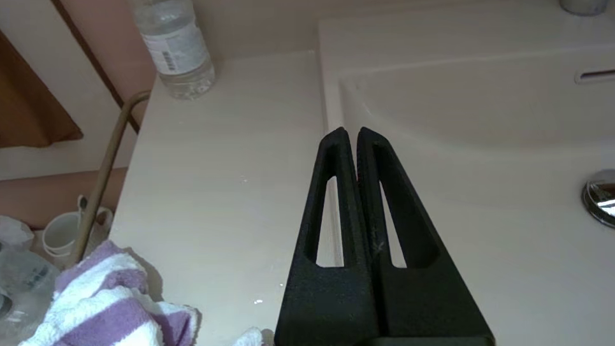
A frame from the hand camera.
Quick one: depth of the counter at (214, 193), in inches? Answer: 17.0 in.
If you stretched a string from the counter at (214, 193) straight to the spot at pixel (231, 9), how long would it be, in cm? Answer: I get 23.5 cm.
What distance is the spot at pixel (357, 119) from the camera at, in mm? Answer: 455 mm or so.
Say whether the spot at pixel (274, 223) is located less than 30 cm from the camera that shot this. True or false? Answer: false
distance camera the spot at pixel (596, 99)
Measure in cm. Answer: Close to 45.4 cm.
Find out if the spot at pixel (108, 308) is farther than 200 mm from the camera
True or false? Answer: true
